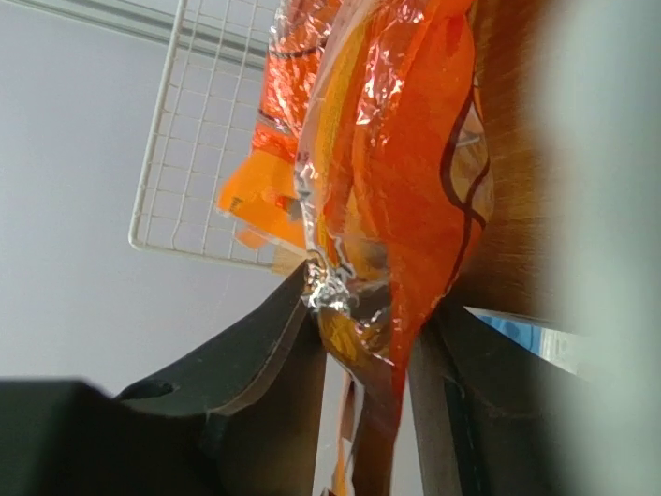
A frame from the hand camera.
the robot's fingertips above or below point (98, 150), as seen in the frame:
below
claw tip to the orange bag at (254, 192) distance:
2in
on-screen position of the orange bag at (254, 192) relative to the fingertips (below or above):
above
